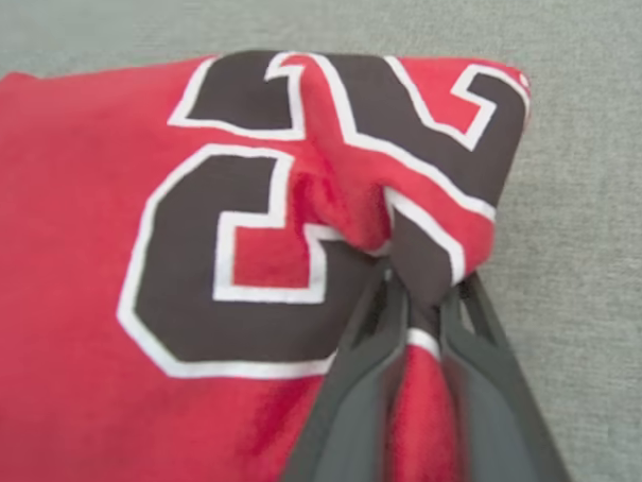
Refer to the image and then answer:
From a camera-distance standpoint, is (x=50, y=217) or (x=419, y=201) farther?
(x=50, y=217)

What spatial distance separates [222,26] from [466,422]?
24.6cm

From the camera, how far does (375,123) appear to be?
0.319 feet

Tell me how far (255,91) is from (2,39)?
0.26 m

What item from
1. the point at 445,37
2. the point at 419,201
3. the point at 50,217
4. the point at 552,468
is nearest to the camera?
the point at 552,468

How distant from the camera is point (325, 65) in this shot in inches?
4.31

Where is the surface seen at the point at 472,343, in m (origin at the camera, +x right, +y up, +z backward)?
(0.022, -0.015, -0.075)

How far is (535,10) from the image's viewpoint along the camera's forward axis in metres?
0.22

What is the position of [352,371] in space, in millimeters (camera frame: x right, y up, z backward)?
(5, -18, -75)

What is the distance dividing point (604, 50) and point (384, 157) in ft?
0.52

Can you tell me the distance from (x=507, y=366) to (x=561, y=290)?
76mm

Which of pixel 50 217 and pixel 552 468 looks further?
pixel 50 217

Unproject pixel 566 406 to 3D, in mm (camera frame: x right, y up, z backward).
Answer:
(58, -40, -119)

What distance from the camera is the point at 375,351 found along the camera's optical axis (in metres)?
0.08

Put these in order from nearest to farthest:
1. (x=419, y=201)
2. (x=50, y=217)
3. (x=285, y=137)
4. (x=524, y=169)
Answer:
1. (x=419, y=201)
2. (x=285, y=137)
3. (x=50, y=217)
4. (x=524, y=169)

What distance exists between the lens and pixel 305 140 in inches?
4.34

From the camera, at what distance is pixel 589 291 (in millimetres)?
134

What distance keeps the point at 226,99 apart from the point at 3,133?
8.1 cm

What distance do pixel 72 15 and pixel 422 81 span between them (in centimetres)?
27.2

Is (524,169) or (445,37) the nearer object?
(524,169)

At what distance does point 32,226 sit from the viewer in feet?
0.46

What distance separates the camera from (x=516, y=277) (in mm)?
141

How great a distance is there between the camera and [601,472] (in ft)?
0.36
